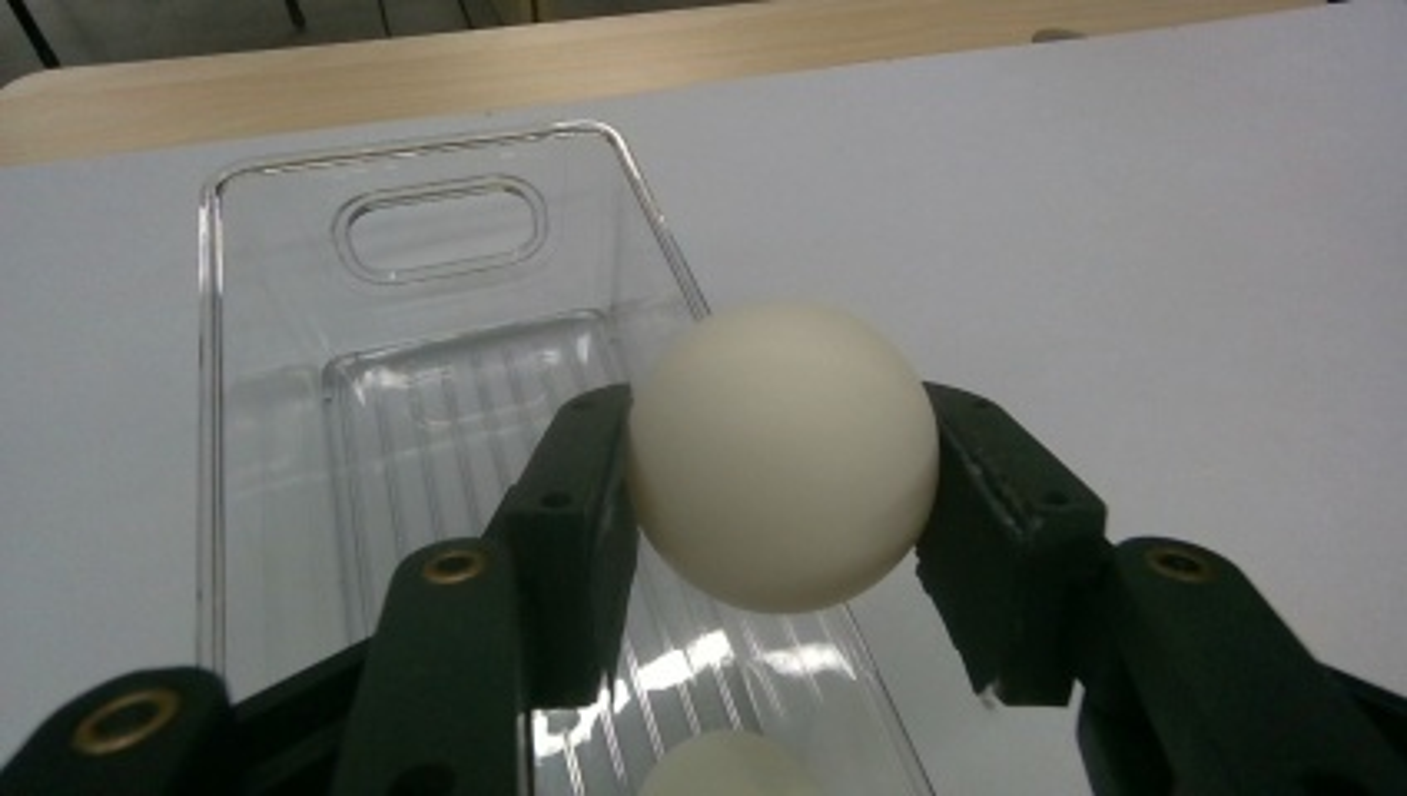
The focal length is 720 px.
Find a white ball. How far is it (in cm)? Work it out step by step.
Position in the image: (725, 764)
Endpoints: (658, 762), (798, 762)
Size in the image = 798 - 658 = 140 px
Real size ≈ 2.7 cm
Distance from the camera = focal length · real size / size in the image = 720 · 2.7 / 140 = 13.9 cm
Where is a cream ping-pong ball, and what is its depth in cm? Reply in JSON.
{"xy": [784, 426], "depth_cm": 7.1}
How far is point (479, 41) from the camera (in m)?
0.37
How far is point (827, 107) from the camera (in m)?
0.33
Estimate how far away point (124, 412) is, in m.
0.21
